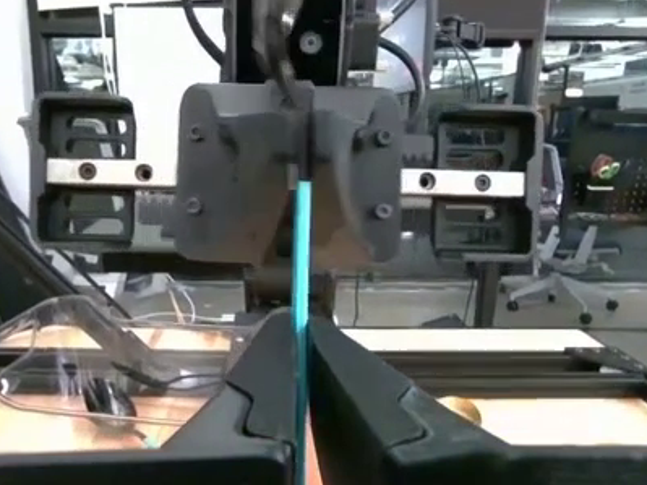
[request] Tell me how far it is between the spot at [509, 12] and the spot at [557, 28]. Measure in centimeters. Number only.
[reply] 30.2
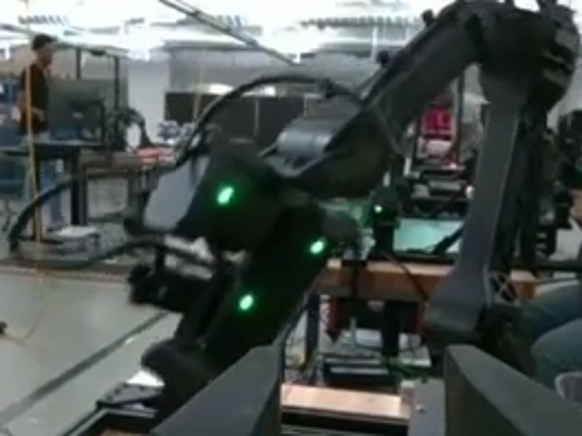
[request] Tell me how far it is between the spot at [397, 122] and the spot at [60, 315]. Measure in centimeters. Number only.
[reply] 398.8
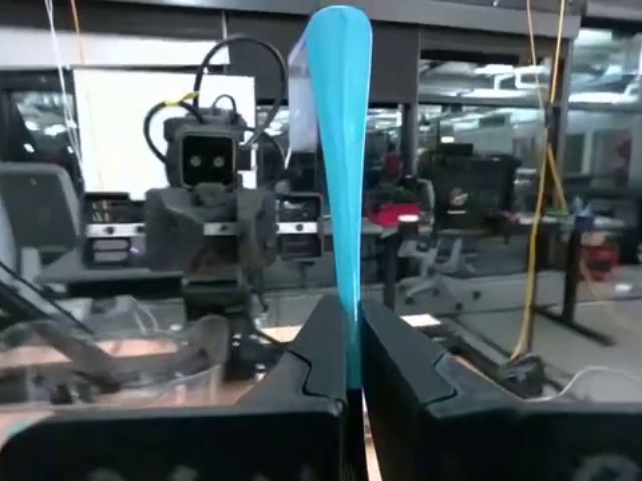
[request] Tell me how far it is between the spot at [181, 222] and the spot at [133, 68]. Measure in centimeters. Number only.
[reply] 306.2
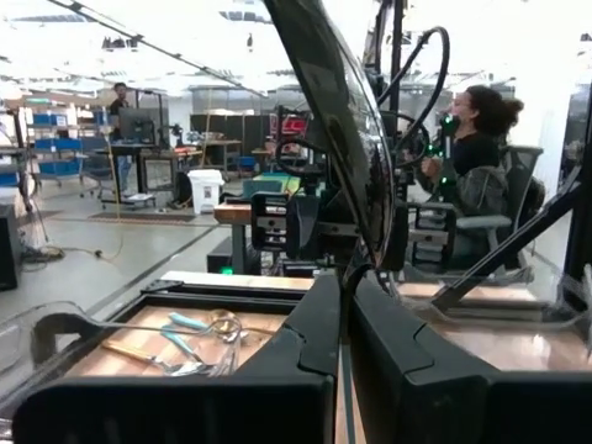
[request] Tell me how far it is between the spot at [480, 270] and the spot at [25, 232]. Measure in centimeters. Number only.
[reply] 432.3
